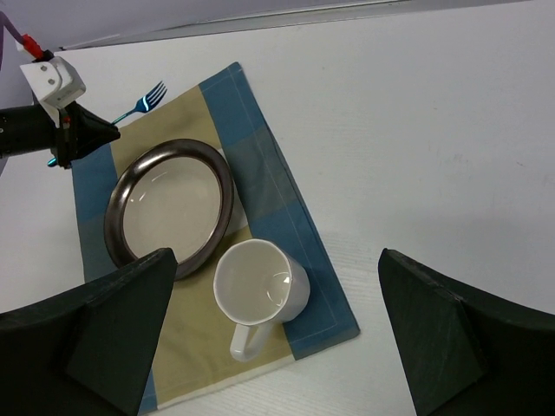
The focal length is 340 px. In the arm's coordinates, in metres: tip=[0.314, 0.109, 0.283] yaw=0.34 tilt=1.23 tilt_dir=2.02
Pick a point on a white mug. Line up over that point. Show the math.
White mug: at (261, 285)
Spot straight below the gripper: (354, 303)
Offset right in the picture ≈ -0.105 m
Offset up in the picture ≈ 0.022 m
Picture right, in the arm's axes = (cos(yaw), sin(yaw)) = (cos(0.34), sin(0.34)) = (0.943, 0.333)
Picture up, in the arm's axes = (-sin(yaw), cos(yaw)) = (-0.333, 0.943)
Move = offset right × picture right + offset up × picture up = -0.105 × (0.943, 0.333) + 0.022 × (-0.333, 0.943) = (-0.106, -0.014) m
Goal = tip + move = (0.314, 0.109) + (-0.106, -0.014) = (0.208, 0.095) m
Distance to move = √((-0.106)² + (-0.014)²) = 0.107 m
Already lined up (within 0.02 m)? 0.107 ≥ 0.02, so no
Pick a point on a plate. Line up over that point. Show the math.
Plate: at (172, 197)
Spot straight below the gripper: (354, 303)
Offset right in the picture ≈ -0.260 m
Offset up in the picture ≈ 0.165 m
Picture right, in the arm's axes = (cos(yaw), sin(yaw)) = (cos(0.34), sin(0.34)) = (0.943, 0.333)
Picture up, in the arm's axes = (-sin(yaw), cos(yaw)) = (-0.333, 0.943)
Move = offset right × picture right + offset up × picture up = -0.260 × (0.943, 0.333) + 0.165 × (-0.333, 0.943) = (-0.300, 0.069) m
Goal = tip + move = (0.314, 0.109) + (-0.300, 0.069) = (0.014, 0.178) m
Distance to move = √((-0.300)² + 0.069²) = 0.308 m
Already lined up (within 0.02 m)? 0.308 ≥ 0.02, so no
